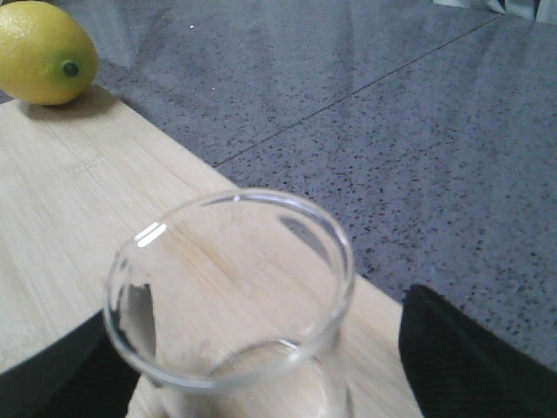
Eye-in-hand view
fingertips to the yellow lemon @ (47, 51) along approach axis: 172 mm
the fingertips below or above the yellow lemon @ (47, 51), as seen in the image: Below
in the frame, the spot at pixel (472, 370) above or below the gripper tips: Below
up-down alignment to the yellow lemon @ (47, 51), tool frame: 63 mm up
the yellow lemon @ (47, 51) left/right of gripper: Left
